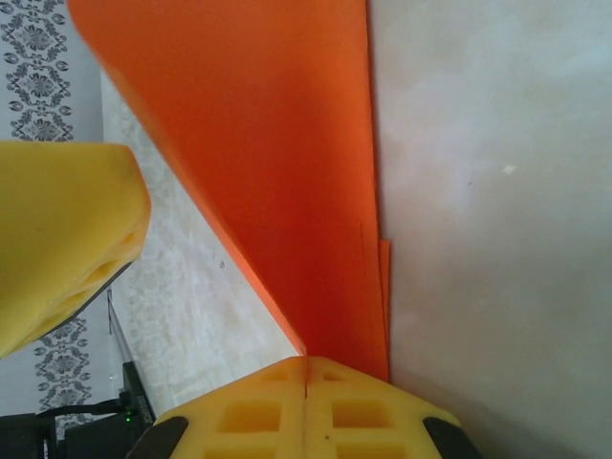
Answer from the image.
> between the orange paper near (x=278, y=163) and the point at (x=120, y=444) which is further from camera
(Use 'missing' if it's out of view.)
The point at (x=120, y=444).
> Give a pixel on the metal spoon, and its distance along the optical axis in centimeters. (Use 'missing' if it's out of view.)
missing
